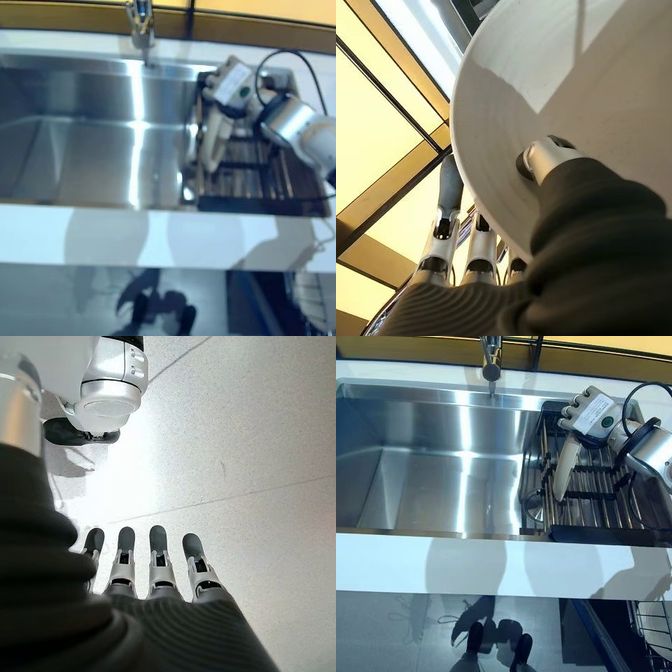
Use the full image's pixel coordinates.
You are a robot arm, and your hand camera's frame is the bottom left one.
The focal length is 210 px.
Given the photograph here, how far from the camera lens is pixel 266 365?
1.718ft

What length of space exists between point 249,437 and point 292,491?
0.186 metres

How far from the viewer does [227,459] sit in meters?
0.543

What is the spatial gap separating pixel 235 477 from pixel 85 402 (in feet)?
1.418

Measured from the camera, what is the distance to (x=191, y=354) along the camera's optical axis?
47.9 centimetres

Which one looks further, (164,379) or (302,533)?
(302,533)

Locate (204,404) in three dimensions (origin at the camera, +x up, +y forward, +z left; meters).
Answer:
(0.230, 0.505, -0.081)

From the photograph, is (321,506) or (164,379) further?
(321,506)

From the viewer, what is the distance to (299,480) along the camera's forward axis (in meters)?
0.602

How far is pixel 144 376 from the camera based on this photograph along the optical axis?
0.212 metres

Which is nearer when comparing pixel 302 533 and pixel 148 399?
pixel 148 399

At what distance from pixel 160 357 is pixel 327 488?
540mm

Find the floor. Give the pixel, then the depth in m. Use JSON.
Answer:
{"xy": [275, 440], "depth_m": 0.565}

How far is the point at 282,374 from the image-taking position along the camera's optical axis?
1.762 ft

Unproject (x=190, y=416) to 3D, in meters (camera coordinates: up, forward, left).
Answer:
(0.204, 0.501, -0.051)

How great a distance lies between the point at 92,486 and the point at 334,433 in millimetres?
617

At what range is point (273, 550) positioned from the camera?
0.623 m

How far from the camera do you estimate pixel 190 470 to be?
52.2 cm
